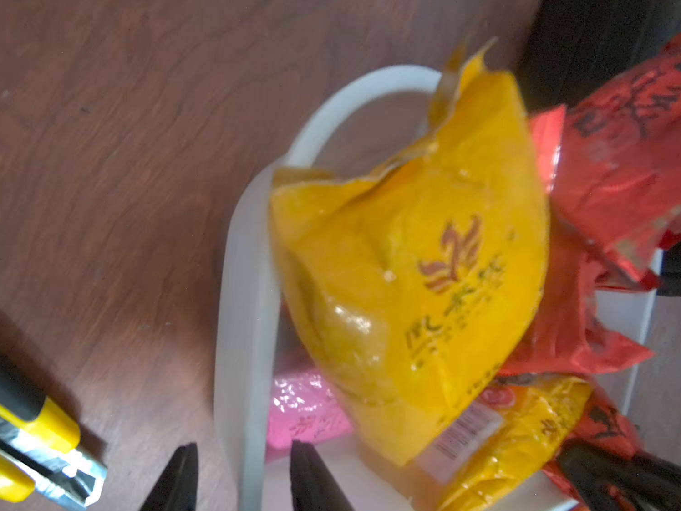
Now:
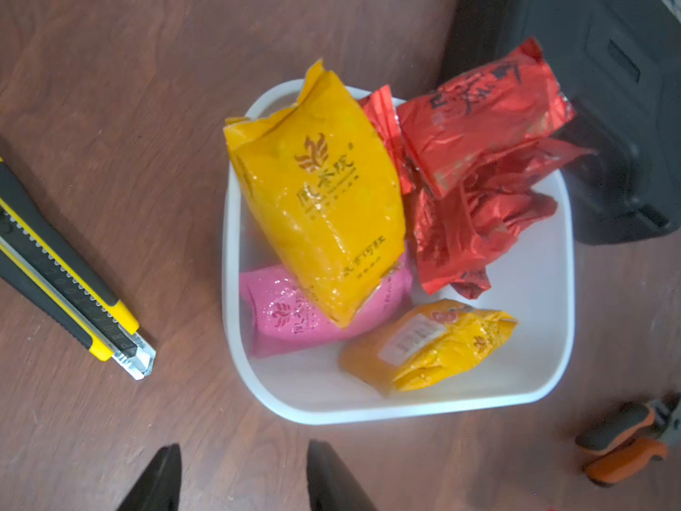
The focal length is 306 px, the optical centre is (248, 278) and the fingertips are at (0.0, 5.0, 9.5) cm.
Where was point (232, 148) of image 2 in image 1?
[283, 234]
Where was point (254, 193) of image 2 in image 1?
[321, 325]
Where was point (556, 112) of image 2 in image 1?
out of view
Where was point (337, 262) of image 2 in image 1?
[434, 413]
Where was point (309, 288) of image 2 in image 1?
[373, 440]
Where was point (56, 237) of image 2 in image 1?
out of view
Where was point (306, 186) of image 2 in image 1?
[424, 316]
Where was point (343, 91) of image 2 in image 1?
[514, 120]
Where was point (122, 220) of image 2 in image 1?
[52, 260]
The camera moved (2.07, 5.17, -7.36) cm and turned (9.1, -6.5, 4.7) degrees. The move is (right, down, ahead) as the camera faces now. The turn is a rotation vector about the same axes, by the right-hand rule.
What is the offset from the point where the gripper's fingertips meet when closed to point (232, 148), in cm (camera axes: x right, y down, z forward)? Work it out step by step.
In image 1: (283, 234)
Lens distortion: small
Corrected for the turn = (283, 234) rotated by (-9.1, 6.5, -4.7) degrees = (316, 278)
Shift in y = 278 - 148 = 130 px
Pixels from centre = 278 - 278 = 0 px
Depth = (focal length * move down - pixels from centre * move ahead) / shift = (306 * 5.17 - 0 * (-7.36)) / 130 = (1582.02 - 0) / 130 = 1582.02 / 130 = 12.2 cm
Right of the camera ~ -0.6 cm
Down from the camera ~ -4.8 cm
Offset = (right, down, depth) - fingertips = (-0.6, -4.8, 12.2) - (0.0, 5.0, 9.5) = (-0.6, -9.8, 2.7) cm
Between the fingers? no
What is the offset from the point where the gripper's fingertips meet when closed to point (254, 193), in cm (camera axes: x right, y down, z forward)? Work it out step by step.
In image 1: (321, 325)
Lens distortion: small
Corrected for the turn = (321, 325) rotated by (-9.1, 6.5, -4.7) degrees = (368, 371)
Shift in y = 371 - 193 = 178 px
Pixels from centre = 371 - 278 = 93 px
Depth = (focal length * move down - pixels from centre * move ahead) / shift = (306 * 5.17 - 93 * (-7.36)) / 178 = (1582.02 - (-684.48)) / 178 = 2266.5 / 178 = 12.7 cm
Right of the camera ~ 0.3 cm
Down from the camera ~ -3.3 cm
Offset = (right, down, depth) - fingertips = (0.3, -3.3, 12.7) - (0.0, 5.0, 9.5) = (0.3, -8.3, 3.2) cm
Between the fingers? no
